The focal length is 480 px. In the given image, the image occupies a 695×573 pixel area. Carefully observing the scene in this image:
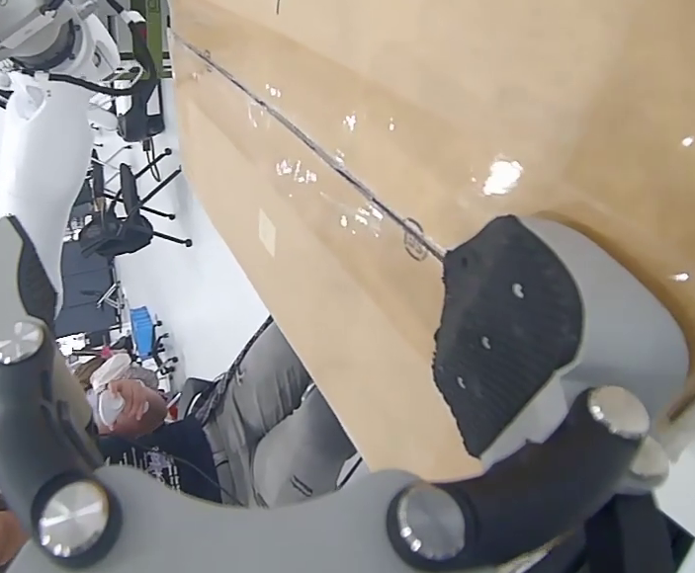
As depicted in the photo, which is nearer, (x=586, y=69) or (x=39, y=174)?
(x=586, y=69)

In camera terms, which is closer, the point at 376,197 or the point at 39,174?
the point at 376,197

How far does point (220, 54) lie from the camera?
0.215 metres

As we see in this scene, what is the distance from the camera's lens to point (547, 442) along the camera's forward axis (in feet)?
0.236

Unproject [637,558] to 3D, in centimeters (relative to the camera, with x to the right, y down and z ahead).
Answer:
(4.0, 3.8, 7.6)

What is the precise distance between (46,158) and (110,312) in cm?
499.4

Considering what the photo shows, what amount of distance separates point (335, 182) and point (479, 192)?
0.208 feet

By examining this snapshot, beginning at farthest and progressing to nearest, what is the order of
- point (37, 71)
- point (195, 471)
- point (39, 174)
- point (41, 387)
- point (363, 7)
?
point (195, 471), point (39, 174), point (37, 71), point (363, 7), point (41, 387)

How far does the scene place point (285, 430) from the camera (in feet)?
3.290

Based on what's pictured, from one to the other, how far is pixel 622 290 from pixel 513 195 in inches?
1.21

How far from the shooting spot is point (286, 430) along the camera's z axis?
997 millimetres

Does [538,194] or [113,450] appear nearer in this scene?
[538,194]

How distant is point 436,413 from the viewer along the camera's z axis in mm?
160

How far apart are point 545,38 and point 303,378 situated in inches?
39.25

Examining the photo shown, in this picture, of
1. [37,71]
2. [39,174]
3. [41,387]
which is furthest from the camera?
[39,174]

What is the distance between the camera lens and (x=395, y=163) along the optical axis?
0.130 meters

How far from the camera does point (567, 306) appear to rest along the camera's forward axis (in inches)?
3.02

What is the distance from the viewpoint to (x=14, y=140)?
0.396 meters

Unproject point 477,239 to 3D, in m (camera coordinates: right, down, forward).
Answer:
(0.024, -0.009, 0.091)

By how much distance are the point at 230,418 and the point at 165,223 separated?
2.733 meters

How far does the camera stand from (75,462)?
65 mm

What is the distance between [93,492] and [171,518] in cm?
1.0

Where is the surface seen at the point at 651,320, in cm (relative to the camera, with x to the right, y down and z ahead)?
(4.6, 0.5, 7.8)
